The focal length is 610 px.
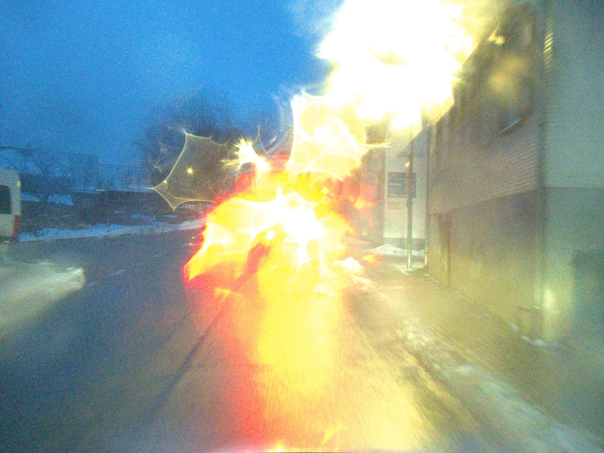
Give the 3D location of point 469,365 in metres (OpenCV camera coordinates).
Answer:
(1.72, 1.37, 6.27)

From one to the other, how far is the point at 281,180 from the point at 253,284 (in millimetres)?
40639

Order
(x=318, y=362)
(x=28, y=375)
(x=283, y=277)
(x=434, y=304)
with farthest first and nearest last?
(x=283, y=277), (x=434, y=304), (x=318, y=362), (x=28, y=375)

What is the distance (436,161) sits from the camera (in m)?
15.3

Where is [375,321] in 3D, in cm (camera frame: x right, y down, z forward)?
(117, 144, 977)

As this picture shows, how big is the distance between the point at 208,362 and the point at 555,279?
14.0 feet

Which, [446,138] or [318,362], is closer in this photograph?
[318,362]

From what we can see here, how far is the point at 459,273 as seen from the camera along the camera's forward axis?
41.1ft

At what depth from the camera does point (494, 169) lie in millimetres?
9979

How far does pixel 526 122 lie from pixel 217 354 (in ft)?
16.6

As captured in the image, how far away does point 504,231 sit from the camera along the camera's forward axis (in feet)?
30.7

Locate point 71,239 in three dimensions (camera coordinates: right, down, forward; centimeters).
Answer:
(-1387, 72, 3672)

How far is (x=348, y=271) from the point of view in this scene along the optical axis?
17.0 metres

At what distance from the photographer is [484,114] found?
10.9 metres

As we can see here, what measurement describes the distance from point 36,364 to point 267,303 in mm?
5074

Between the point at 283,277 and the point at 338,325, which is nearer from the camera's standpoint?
the point at 338,325

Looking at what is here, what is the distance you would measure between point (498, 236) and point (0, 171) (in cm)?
1359

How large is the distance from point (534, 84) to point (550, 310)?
2832mm

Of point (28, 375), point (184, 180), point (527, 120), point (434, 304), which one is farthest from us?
point (184, 180)

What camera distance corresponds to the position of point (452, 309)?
9.96m

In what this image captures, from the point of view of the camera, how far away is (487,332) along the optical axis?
8.28 m

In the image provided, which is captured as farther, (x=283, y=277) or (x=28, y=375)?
(x=283, y=277)

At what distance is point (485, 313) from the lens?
31.5 feet
